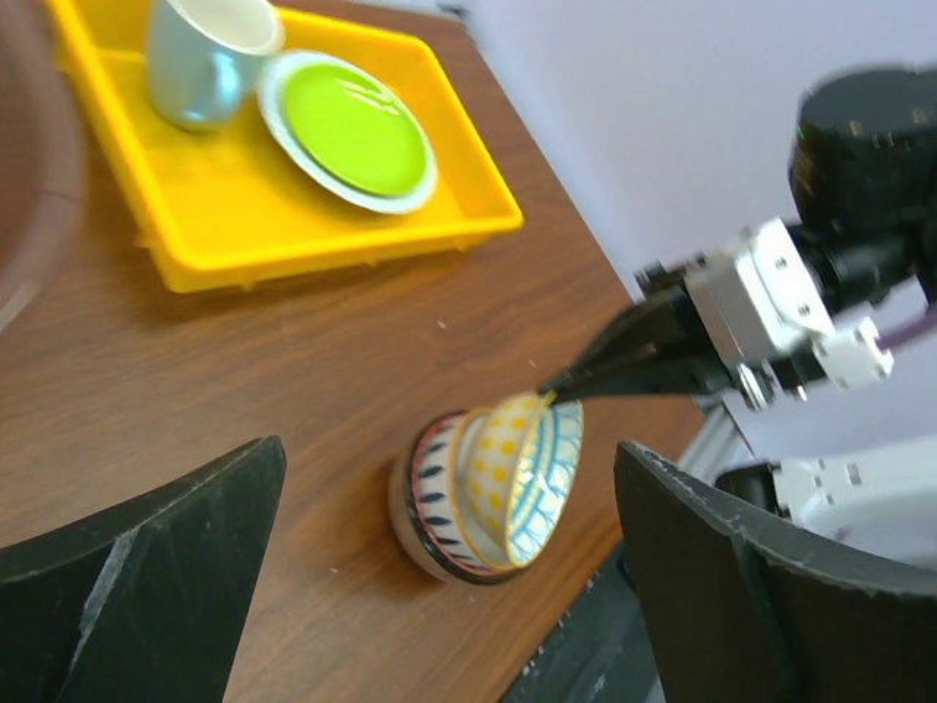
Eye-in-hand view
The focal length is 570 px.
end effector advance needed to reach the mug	0.338 m.
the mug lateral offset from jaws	Left: 0.174 m.
